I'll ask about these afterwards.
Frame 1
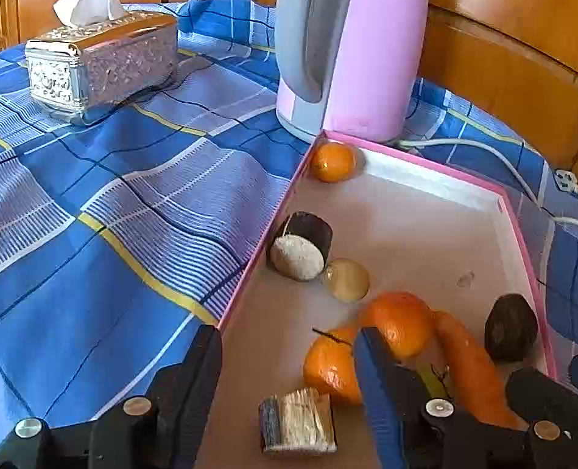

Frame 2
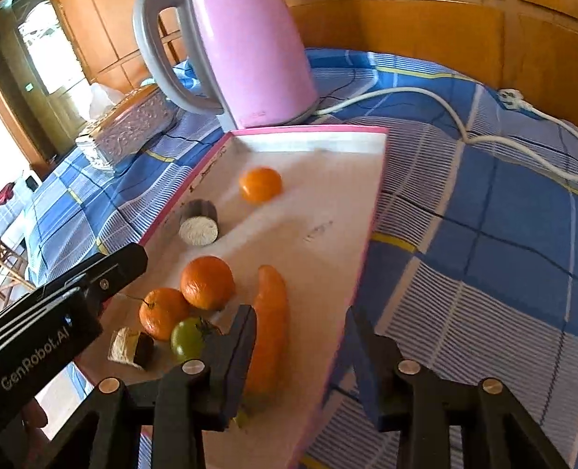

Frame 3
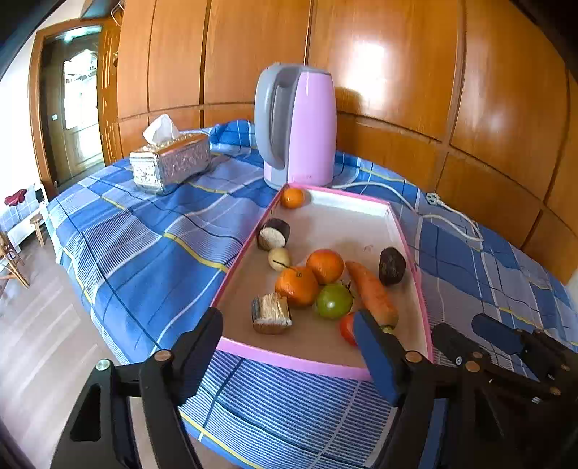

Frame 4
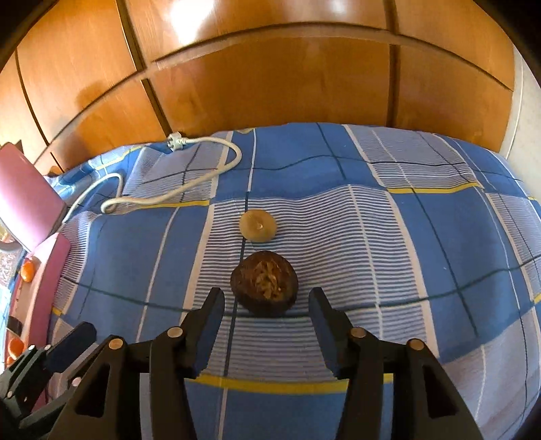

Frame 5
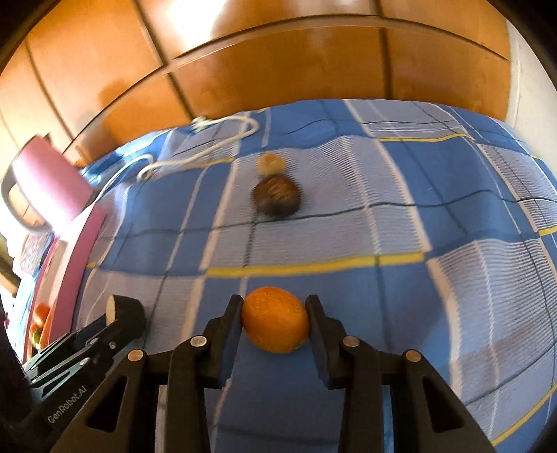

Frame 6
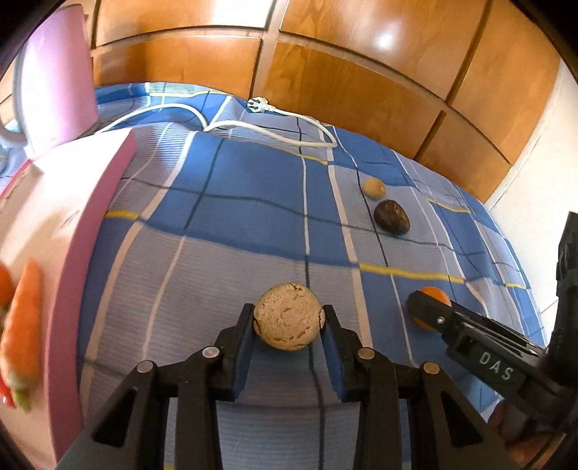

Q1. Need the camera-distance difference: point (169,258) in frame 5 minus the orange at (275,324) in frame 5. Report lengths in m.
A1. 0.081

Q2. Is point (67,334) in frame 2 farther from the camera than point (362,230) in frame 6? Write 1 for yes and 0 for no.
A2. 0

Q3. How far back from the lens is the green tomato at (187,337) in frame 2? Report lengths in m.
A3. 0.158

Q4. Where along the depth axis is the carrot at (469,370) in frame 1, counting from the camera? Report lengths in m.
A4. 0.172

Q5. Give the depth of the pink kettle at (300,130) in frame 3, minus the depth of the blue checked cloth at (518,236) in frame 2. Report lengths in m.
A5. 0.153

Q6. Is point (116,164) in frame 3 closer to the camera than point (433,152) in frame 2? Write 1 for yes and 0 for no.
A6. 0

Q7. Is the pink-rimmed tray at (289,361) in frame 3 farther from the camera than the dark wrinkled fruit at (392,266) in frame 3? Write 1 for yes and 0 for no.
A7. 0

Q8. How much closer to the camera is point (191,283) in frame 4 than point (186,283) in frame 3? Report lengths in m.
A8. 0.065

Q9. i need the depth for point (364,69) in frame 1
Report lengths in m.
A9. 0.305

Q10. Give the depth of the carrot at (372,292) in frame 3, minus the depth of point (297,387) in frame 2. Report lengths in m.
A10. 0.041

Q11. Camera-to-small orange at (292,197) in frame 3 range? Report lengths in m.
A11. 0.341

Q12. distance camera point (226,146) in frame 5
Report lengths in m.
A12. 0.258

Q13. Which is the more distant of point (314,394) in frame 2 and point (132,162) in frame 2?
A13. point (132,162) in frame 2

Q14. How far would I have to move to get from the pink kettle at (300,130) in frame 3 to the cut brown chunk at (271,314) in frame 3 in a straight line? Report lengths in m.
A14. 0.299

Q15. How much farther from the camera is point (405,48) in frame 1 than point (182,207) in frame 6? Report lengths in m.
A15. 0.143

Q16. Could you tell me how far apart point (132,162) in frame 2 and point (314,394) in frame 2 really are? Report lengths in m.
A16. 0.468

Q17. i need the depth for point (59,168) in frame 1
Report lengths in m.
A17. 0.286

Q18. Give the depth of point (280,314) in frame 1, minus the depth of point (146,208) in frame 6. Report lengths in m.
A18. 0.056

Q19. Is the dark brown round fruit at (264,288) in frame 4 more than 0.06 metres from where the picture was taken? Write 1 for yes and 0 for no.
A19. 1

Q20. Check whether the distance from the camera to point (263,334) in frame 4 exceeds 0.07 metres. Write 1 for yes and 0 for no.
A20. 1

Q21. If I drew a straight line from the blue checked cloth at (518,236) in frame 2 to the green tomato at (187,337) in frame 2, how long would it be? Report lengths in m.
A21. 0.250

